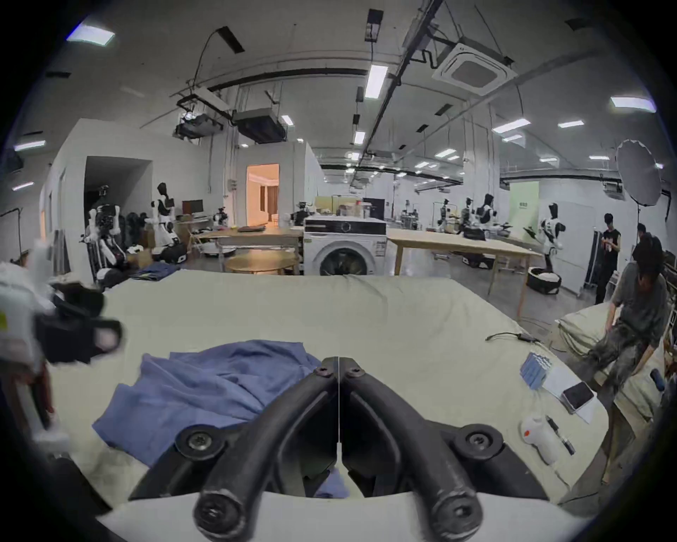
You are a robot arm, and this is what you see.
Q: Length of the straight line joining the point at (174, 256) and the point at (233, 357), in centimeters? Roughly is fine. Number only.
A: 361
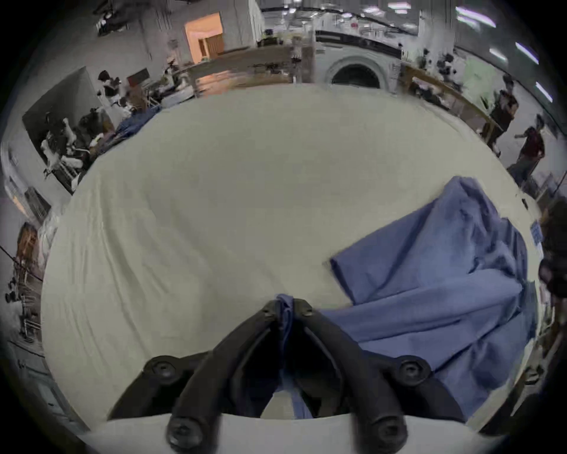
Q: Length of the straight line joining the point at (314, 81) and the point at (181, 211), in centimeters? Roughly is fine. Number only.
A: 110
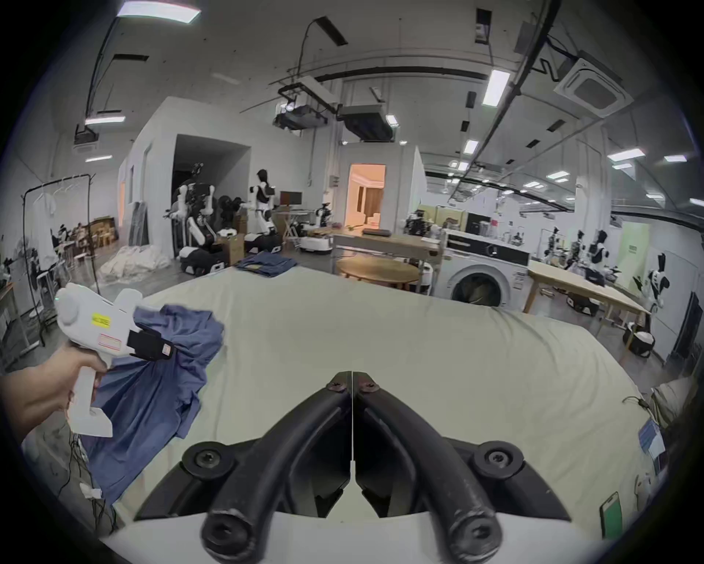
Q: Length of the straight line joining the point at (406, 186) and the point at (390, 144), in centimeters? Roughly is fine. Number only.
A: 138
